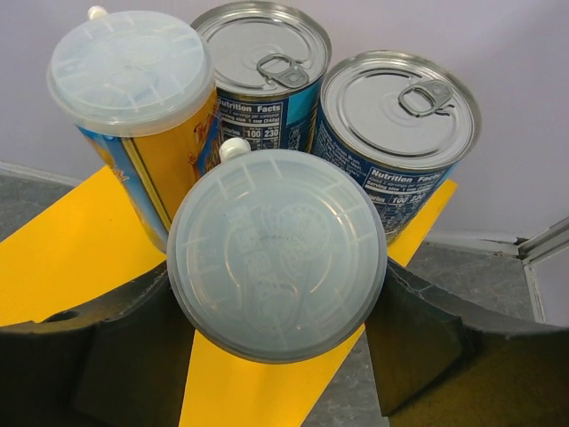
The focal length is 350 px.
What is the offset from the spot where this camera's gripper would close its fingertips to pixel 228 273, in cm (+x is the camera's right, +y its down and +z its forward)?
(-1.3, -0.1, -5.4)

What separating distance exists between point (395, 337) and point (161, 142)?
0.367 feet

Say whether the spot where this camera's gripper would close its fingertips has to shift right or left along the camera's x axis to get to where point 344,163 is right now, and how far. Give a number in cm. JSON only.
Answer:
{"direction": "right", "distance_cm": 3.3}

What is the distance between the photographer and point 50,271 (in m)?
0.237

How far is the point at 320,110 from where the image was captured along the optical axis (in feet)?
0.588

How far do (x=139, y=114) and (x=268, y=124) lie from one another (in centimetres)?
8.3

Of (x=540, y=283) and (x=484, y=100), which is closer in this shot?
(x=484, y=100)

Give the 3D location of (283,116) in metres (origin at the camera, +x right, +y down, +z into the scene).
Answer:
(-0.001, -0.054, 0.193)

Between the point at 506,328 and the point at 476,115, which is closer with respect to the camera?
the point at 506,328

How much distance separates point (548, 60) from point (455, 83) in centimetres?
24.0

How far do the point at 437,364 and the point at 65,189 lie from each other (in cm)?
75.4

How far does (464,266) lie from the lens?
640 mm

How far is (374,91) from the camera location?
0.189 meters

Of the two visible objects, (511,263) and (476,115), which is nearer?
(476,115)

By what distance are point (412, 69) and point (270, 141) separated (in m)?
0.091

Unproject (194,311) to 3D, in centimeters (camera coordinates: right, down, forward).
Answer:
(-2.5, 2.6, 9.4)

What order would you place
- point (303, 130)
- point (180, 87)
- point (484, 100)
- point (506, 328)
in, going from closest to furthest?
point (506, 328) < point (180, 87) < point (303, 130) < point (484, 100)

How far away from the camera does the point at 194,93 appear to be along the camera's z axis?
0.446 feet

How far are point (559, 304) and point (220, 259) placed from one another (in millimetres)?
718

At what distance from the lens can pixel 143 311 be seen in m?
0.085

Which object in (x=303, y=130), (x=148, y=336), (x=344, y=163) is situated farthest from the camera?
(x=303, y=130)

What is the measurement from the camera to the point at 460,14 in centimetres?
31.8

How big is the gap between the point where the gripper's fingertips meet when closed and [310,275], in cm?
5.4

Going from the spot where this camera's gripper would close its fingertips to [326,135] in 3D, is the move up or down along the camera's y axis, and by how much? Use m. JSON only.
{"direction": "up", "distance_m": 0.057}

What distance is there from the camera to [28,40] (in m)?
0.407

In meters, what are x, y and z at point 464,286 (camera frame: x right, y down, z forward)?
(0.324, 0.130, 0.620)

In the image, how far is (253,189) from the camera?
0.102 metres
